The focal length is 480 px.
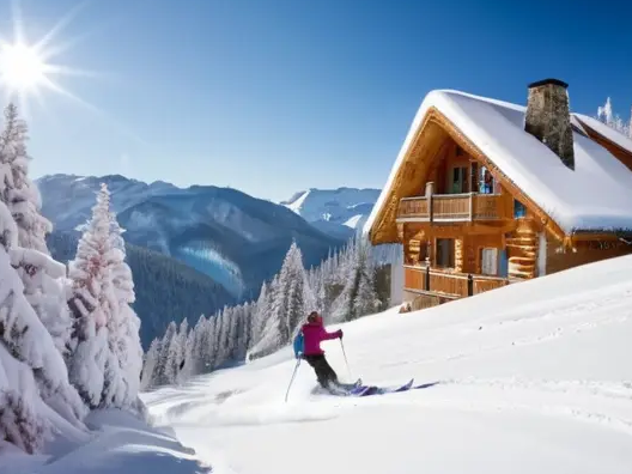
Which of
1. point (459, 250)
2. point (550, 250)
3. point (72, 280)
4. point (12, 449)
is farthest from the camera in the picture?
point (459, 250)

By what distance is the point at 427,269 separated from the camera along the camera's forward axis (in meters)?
21.1

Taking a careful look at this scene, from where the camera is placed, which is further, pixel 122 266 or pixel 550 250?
pixel 550 250

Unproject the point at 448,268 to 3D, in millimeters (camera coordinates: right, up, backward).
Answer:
(6262, -1481, -22042)

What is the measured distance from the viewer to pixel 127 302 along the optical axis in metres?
12.5

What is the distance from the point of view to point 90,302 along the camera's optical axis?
10.9 m

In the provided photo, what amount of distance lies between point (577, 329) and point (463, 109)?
40.2 feet

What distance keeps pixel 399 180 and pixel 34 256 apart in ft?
56.7

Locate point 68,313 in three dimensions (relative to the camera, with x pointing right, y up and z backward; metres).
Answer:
(-4.63, -1.45, -9.74)

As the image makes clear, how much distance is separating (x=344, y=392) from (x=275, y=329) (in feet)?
161

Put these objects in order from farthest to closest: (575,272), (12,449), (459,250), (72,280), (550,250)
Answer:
(459,250) > (550,250) > (575,272) > (72,280) > (12,449)

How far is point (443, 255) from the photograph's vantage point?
23.3m

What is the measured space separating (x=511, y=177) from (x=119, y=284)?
12834 millimetres

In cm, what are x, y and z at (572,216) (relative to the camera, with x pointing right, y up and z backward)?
(839, 69, -1490)

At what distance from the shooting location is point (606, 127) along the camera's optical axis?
23461 millimetres

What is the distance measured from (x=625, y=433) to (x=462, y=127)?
15.5 m

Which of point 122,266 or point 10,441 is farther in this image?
point 122,266

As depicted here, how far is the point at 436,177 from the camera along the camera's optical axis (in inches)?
896

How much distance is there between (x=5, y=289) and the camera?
5.70 metres

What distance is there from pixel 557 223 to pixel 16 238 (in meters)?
14.5

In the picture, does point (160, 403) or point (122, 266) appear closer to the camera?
point (122, 266)

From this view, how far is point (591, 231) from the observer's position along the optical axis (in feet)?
49.4

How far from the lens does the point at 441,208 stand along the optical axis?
19.8 metres
